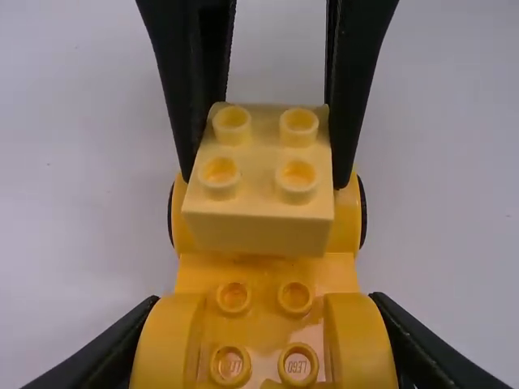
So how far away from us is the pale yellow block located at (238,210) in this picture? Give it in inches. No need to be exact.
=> Approximately 3 in.
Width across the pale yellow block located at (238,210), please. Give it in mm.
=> Approximately 33 mm.
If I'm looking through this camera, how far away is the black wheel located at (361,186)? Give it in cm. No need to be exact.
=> Approximately 10 cm.
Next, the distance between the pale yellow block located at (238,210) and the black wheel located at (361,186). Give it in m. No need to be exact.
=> Approximately 0.05 m.
